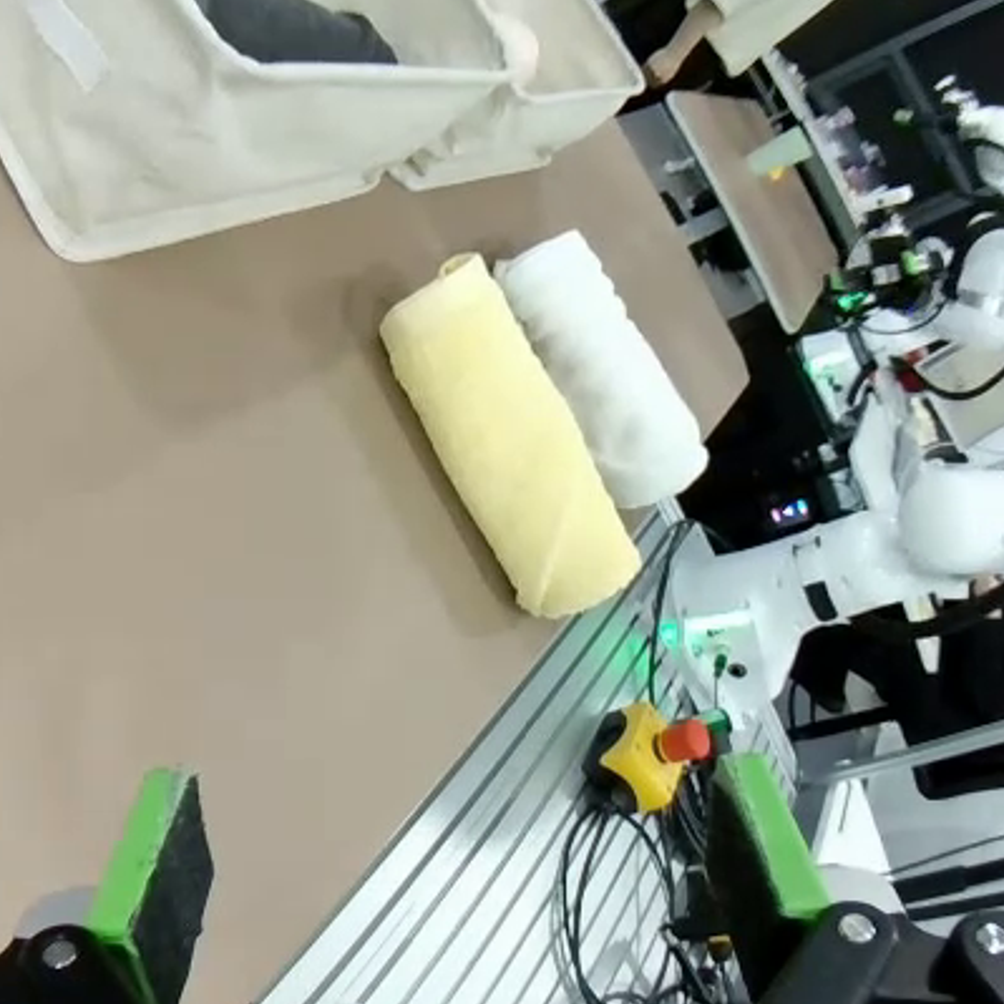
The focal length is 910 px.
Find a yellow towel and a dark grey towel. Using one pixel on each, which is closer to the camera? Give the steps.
Yellow towel: pixel (504, 431), depth: about 51.6 cm
Dark grey towel: pixel (275, 26), depth: about 43.5 cm
Compare the depths: 43.5 < 51.6
Answer: dark grey towel
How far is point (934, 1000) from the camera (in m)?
0.086
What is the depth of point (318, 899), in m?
0.385
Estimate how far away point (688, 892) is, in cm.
89.1
